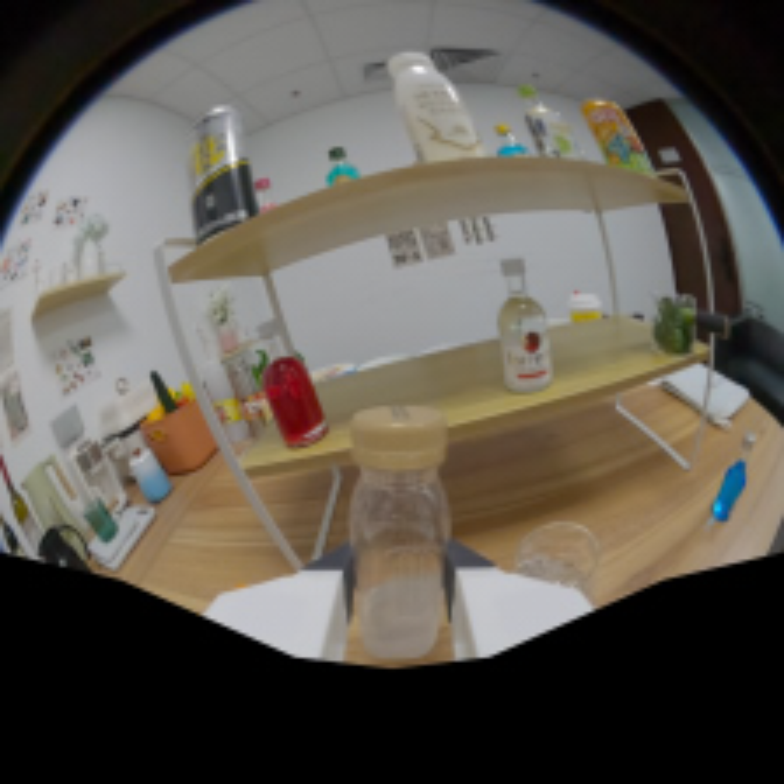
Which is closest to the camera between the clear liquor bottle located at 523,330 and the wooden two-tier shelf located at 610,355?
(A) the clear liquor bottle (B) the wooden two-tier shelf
(A) the clear liquor bottle
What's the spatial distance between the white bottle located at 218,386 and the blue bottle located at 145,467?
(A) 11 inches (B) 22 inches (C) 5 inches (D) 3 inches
(A) 11 inches
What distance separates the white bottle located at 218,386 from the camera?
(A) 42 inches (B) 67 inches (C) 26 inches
(C) 26 inches
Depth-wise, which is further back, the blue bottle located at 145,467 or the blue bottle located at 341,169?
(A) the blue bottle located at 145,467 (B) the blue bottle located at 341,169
(A) the blue bottle located at 145,467
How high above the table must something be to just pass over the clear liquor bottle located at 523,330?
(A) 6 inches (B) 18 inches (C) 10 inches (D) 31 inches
(C) 10 inches
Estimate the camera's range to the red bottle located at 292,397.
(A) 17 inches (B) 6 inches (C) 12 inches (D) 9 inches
(D) 9 inches
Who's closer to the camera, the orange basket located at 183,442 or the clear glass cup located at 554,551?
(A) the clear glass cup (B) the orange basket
(A) the clear glass cup
